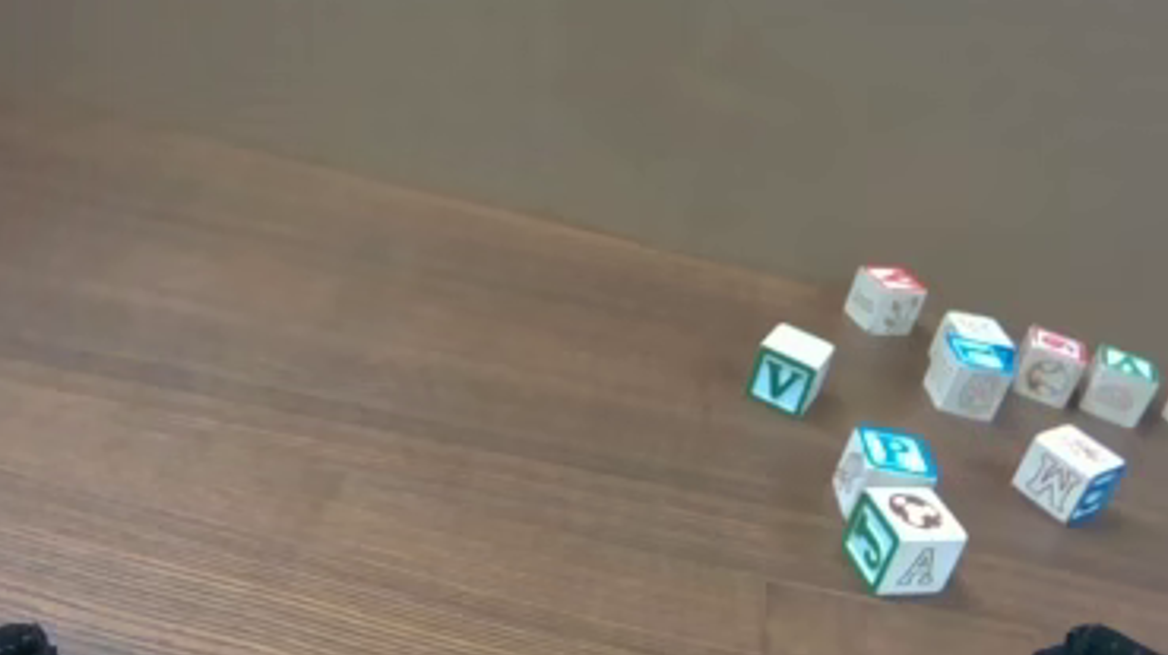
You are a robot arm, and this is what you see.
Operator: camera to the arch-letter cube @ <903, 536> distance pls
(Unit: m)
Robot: The arch-letter cube @ <903, 536> sits about 0.377 m away.
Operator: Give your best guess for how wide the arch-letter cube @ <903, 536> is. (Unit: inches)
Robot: My estimate is 1.7 in.
